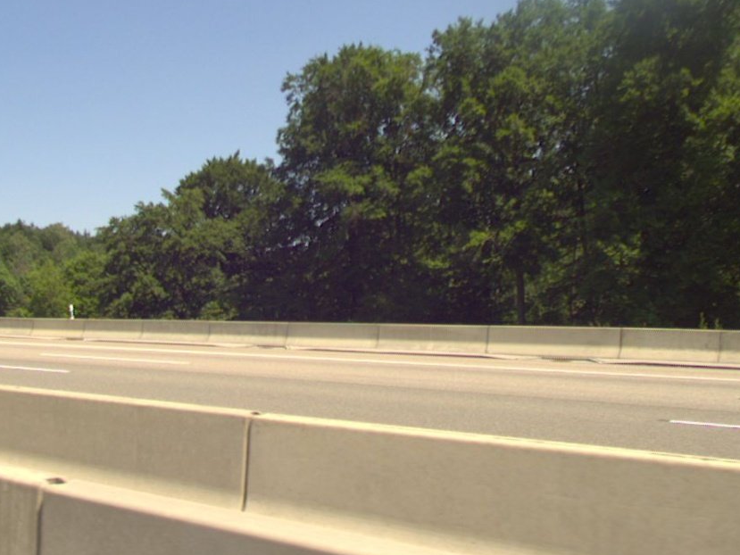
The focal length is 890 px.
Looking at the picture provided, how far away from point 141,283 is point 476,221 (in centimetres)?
2491

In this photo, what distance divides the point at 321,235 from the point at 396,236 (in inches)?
231

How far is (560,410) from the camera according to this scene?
12.4 meters

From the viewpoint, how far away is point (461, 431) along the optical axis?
33.4 feet

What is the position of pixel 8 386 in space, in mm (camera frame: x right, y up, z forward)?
(-5892, -1735, 13825)

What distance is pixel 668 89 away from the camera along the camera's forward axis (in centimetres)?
4626

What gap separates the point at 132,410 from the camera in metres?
11.3

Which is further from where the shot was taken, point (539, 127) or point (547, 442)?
point (539, 127)

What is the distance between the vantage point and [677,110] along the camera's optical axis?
47848mm

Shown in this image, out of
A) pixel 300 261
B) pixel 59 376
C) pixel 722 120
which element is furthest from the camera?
pixel 300 261

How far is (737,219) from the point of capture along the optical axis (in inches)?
1752

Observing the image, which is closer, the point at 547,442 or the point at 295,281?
the point at 547,442

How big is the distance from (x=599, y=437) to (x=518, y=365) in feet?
38.1

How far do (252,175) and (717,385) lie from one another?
6196 centimetres

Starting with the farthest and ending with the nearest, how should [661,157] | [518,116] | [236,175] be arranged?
1. [236,175]
2. [518,116]
3. [661,157]

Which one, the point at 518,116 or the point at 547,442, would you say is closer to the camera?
the point at 547,442

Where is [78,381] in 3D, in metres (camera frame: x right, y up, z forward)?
(-5.11, -1.78, 15.03)

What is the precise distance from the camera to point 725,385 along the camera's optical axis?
16785 mm

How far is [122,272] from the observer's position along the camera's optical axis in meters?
71.3

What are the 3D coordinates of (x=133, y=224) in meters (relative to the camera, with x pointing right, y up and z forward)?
(-18.82, 4.16, 68.90)

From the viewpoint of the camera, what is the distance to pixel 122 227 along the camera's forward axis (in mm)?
69213

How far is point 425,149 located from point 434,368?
45.3m

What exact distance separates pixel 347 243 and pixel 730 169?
78.9 ft
